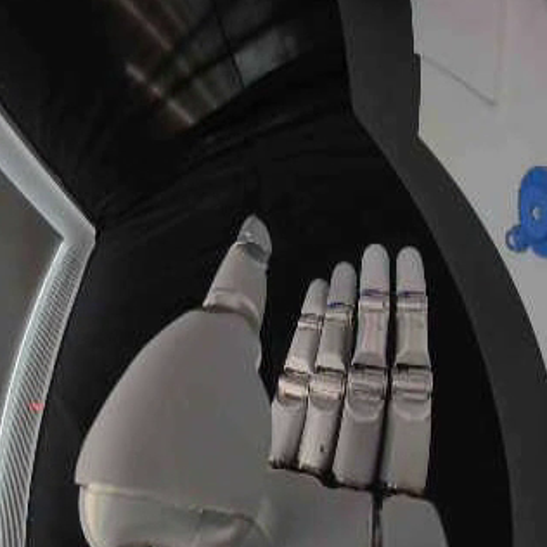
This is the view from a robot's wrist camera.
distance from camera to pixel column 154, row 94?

108.6cm

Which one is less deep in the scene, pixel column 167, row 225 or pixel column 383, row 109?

pixel column 383, row 109

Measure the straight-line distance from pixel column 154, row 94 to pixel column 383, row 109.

119.6cm

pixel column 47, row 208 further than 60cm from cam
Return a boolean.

true

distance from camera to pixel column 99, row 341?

99.0cm

